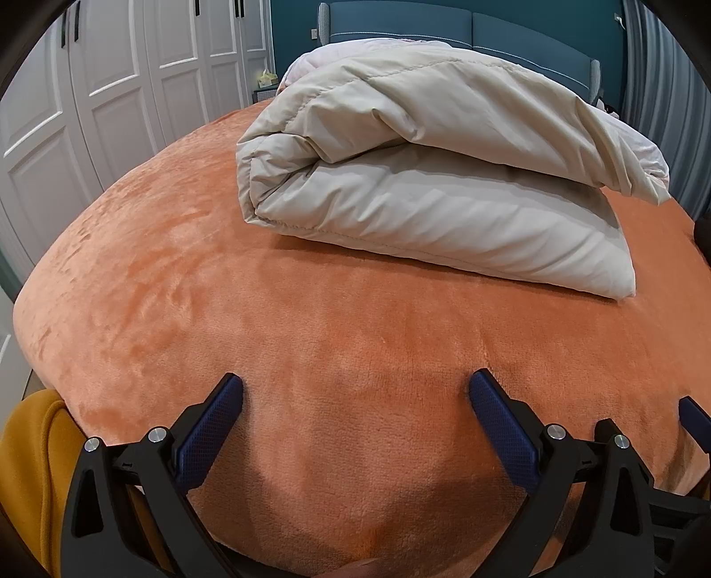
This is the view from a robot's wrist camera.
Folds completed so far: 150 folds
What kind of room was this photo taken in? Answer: A bedroom
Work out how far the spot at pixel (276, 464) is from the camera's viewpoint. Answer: The z-distance from the camera to the spot at pixel (276, 464) is 8.8 centimetres.
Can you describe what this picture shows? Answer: A folded cream quilt lies on a bed with a fuzzy orange cover, with white wardrobes and a blue headboard behind it and dark gripper fingers in the foreground.
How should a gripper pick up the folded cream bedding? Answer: Grip a thick folded edge firmly and lift slowly so that it doesn't unfold.
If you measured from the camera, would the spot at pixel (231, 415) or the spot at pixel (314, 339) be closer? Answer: From the camera's viewpoint, the closer of the spot at pixel (231, 415) and the spot at pixel (314, 339) is the spot at pixel (231, 415).
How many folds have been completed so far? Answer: 150 folds have been completed so far.
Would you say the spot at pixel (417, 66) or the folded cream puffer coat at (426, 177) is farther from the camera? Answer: Looking at the spot at pixel (417, 66) and the folded cream puffer coat at (426, 177), the one further back is the folded cream puffer coat at (426, 177).
